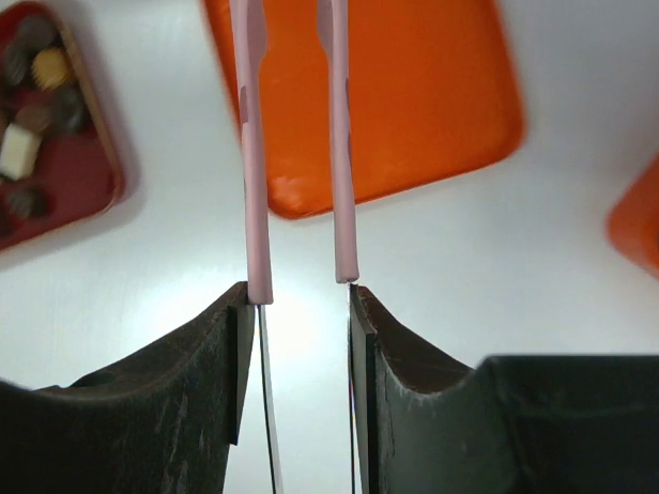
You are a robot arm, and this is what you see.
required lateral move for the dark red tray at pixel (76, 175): left
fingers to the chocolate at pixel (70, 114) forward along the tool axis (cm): 21.0
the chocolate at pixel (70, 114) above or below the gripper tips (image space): above
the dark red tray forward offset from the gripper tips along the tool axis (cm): 19.0
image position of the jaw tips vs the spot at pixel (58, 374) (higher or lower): higher
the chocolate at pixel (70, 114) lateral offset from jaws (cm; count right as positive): -18.3
